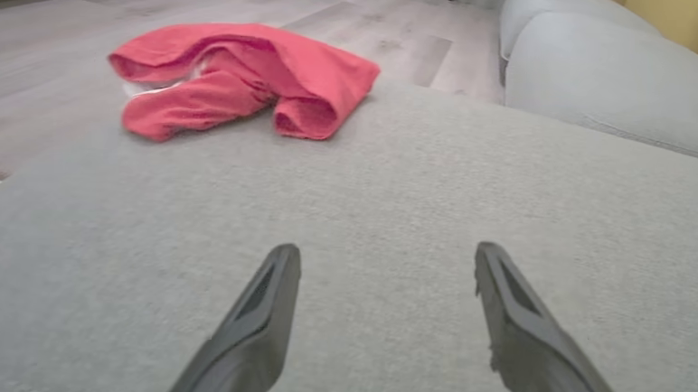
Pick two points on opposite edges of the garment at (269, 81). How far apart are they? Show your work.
True size ≈ 21.4 cm
Edges: (142, 83), (375, 80)
Size in the image = √((375 - 142)² + (83 - 80)²) = 233 px
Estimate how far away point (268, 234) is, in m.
0.256
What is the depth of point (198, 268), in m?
0.232
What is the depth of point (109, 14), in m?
1.648
